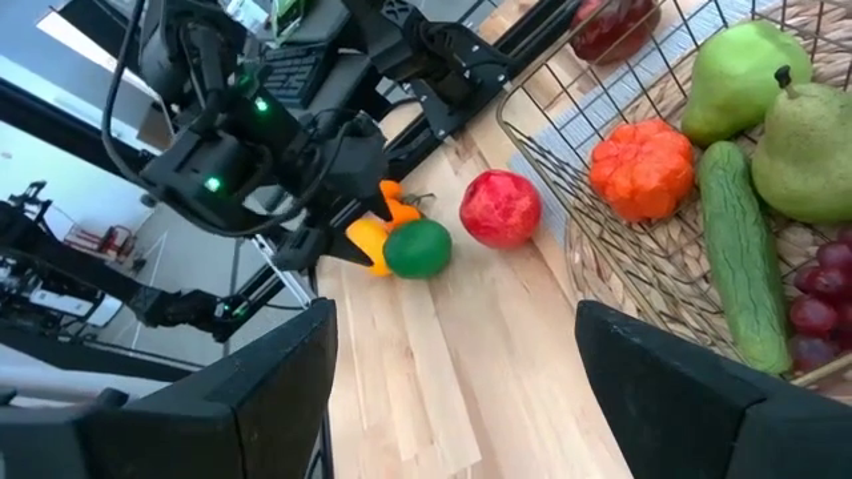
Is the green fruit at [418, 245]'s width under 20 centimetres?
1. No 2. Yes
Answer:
2
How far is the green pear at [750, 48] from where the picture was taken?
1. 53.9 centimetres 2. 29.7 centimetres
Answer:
2
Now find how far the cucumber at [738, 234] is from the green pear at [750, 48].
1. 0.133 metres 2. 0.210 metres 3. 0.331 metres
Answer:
1
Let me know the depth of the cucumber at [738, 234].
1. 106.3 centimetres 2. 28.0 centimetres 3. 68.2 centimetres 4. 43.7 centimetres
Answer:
2
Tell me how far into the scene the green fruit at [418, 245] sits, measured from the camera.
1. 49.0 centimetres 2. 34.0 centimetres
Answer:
1
